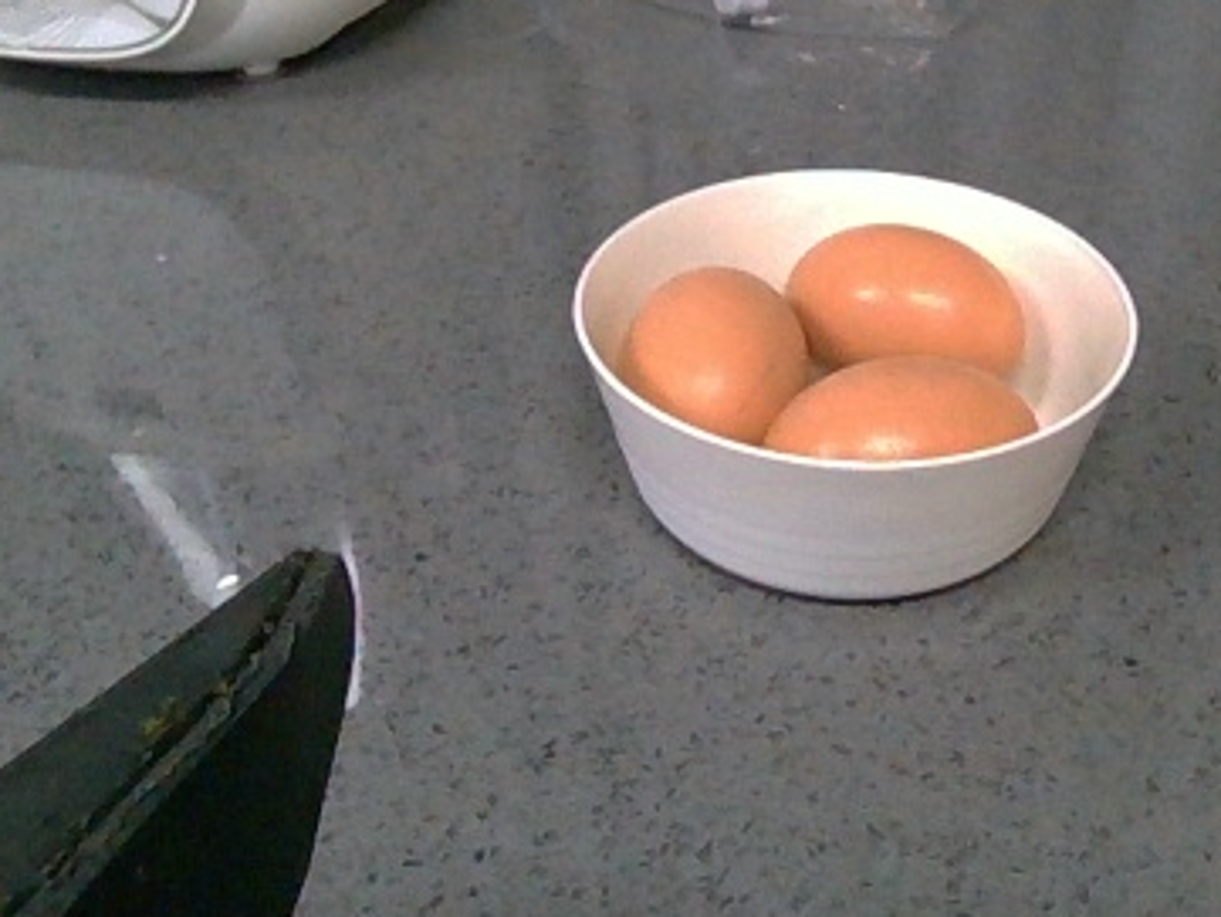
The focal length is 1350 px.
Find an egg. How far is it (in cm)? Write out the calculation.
Position in the image: (887, 411)
Edge pixels: (773, 420), (1019, 396)
Apparent size = √((1019 − 773)² + (420 − 396)²) = 247 px
Physical size ≈ 4.8 cm
Depth = focal length × physical size ÷ apparent size = 1350 × 4.8 ÷ 247 = 26.2 cm
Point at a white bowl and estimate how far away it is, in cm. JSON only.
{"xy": [826, 529], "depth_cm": 24.9}
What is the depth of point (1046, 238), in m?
0.309
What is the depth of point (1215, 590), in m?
0.274
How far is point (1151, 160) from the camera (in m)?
0.458
